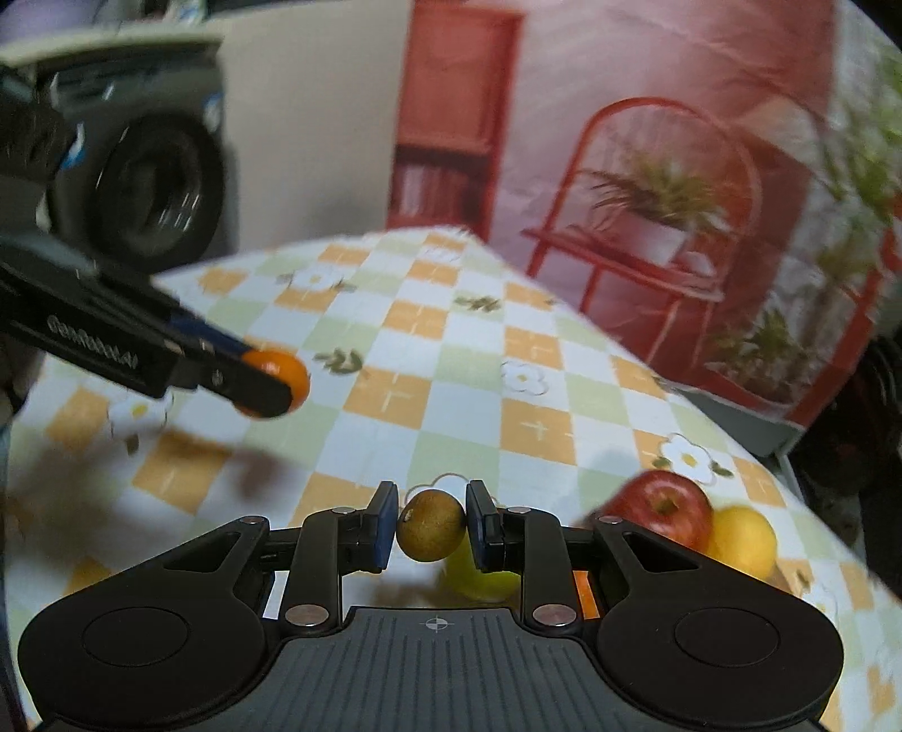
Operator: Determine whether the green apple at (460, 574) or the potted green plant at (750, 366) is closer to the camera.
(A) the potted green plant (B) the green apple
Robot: B
